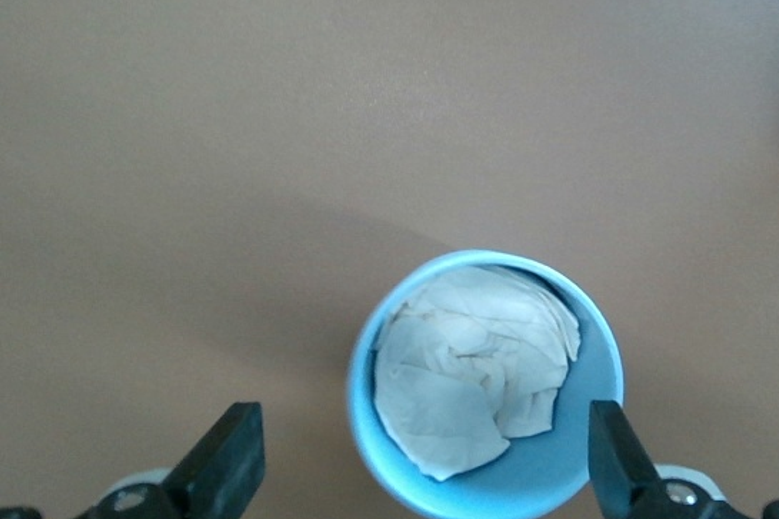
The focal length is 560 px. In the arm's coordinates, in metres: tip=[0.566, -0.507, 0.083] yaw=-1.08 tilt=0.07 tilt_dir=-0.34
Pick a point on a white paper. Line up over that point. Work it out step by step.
White paper: pixel (478, 348)
Going straight down, the gripper lands at: (428, 382)
Error right in the picture ≈ 0.018 m
Error up in the picture ≈ 0.011 m
Picture right, in the arm's axes = (cos(yaw), sin(yaw)) = (cos(-1.08), sin(-1.08)) = (0.471, -0.882)
Picture up, in the arm's axes = (-sin(yaw), cos(yaw)) = (0.882, 0.471)
Move = error right × picture right + error up × picture up = 0.018 × (0.471, -0.882) + 0.011 × (0.882, 0.471) = (0.018, -0.011) m
Goal = tip + move = (0.566, -0.507) + (0.018, -0.011) = (0.584, -0.518) m
Distance to move = √(0.018² + (-0.011)²) = 0.021 m
Lined up to begin with (within 0.02 m)? 0.021 ≥ 0.02, so no
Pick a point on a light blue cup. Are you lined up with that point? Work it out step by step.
Light blue cup: pixel (541, 469)
Going straight down, the gripper lands at: (428, 382)
Error right in the picture ≈ 0.037 m
Error up in the picture ≈ -0.026 m
Picture right, in the arm's axes = (cos(yaw), sin(yaw)) = (cos(-1.08), sin(-1.08)) = (0.471, -0.882)
Picture up, in the arm's axes = (-sin(yaw), cos(yaw)) = (0.882, 0.471)
Move = error right × picture right + error up × picture up = 0.037 × (0.471, -0.882) + (-0.026) × (0.882, 0.471) = (-0.006, -0.045) m
Goal = tip + move = (0.566, -0.507) + (-0.006, -0.045) = (0.560, -0.552) m
Distance to move = √((-0.006)² + (-0.045)²) = 0.045 m
Lined up (within 0.02 m)? 0.045 ≥ 0.02, so no
